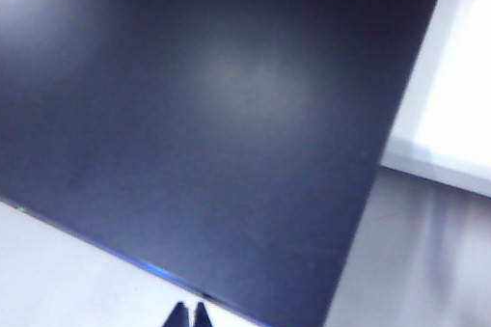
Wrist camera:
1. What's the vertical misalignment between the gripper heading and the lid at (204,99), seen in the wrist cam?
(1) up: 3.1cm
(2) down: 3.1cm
(1) up: 3.1cm
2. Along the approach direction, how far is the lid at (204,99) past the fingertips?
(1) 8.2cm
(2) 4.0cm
(2) 4.0cm
